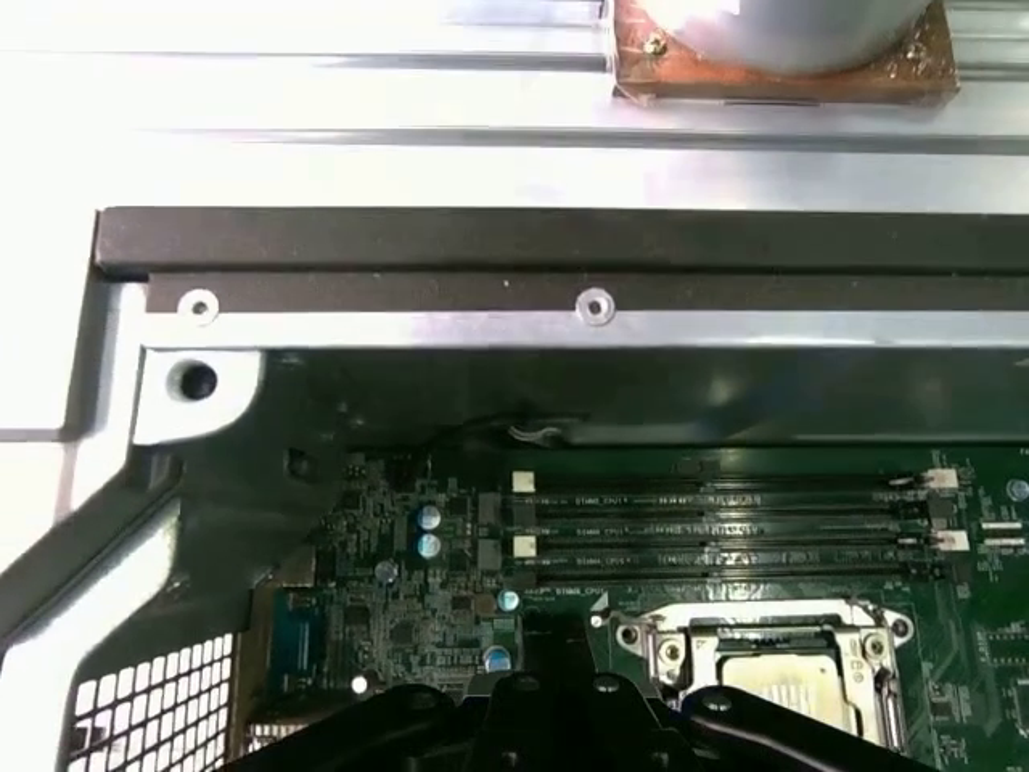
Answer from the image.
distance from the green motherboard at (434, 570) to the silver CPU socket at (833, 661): 135 millimeters
